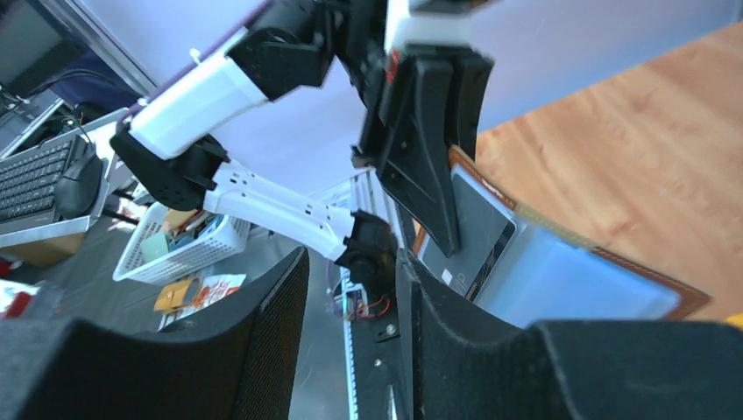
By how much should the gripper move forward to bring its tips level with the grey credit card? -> 5.6 centimeters.
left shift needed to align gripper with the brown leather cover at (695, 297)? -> No.
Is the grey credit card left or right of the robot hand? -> Right.
